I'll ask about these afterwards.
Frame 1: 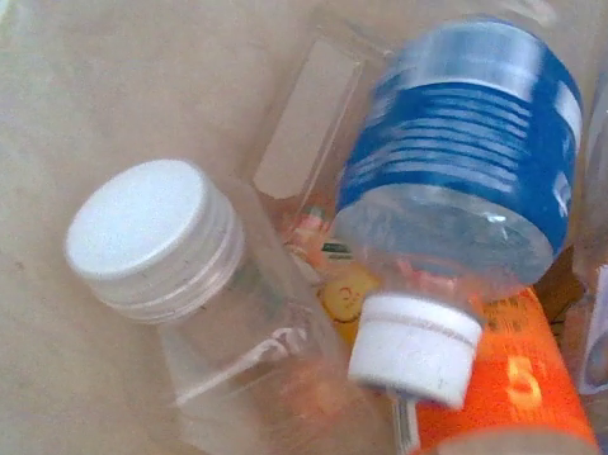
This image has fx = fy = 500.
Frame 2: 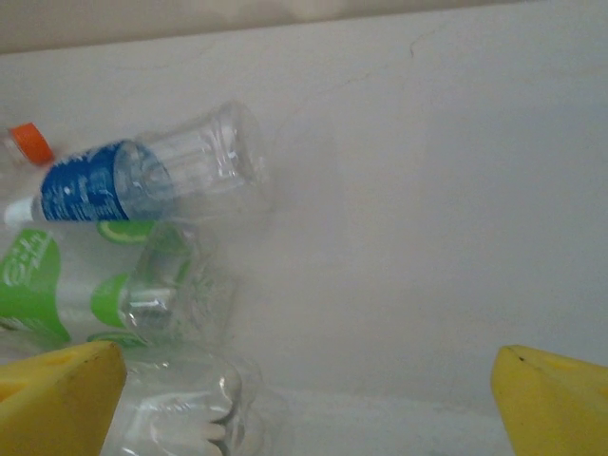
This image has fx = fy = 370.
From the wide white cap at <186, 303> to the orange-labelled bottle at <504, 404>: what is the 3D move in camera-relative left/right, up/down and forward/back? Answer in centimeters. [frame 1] Right 8.0cm, down 2.7cm and forward 0.9cm
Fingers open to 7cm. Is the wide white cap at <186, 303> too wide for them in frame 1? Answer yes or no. No
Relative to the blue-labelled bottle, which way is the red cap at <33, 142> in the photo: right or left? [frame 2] Left
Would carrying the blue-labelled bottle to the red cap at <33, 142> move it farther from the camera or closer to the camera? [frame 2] Farther
